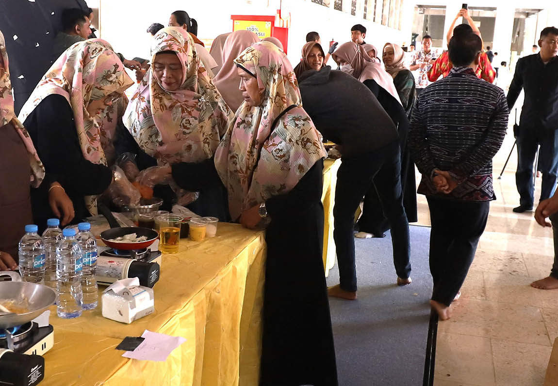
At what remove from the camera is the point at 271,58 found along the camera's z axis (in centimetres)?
253

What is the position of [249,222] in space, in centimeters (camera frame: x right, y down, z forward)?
(-11, 12, 260)

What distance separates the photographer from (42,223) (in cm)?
243

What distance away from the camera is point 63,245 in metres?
1.79

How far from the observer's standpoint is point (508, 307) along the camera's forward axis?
4014mm

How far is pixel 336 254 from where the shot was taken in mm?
4159

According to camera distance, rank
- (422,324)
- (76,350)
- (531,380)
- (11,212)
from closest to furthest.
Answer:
1. (76,350)
2. (11,212)
3. (531,380)
4. (422,324)

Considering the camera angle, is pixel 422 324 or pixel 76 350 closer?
pixel 76 350

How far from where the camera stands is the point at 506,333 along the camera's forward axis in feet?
11.9

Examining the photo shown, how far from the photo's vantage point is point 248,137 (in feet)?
8.51

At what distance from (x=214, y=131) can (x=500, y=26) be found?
27.6 m

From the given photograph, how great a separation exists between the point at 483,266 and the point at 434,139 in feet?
5.64

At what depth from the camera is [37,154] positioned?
7.85ft

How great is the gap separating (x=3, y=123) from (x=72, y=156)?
364 mm

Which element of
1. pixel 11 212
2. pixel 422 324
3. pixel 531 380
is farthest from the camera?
pixel 422 324

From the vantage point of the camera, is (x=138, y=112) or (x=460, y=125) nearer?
(x=138, y=112)

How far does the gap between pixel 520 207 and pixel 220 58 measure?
366cm

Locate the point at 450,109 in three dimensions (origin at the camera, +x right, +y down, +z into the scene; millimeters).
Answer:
(848, -412, 3399)

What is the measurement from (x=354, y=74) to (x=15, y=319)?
14.1 ft

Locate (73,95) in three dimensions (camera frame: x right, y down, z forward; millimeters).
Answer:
(-760, -359, 2522)

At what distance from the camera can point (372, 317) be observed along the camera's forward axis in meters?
3.81

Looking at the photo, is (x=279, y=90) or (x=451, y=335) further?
(x=451, y=335)

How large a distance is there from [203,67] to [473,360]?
1.91 metres
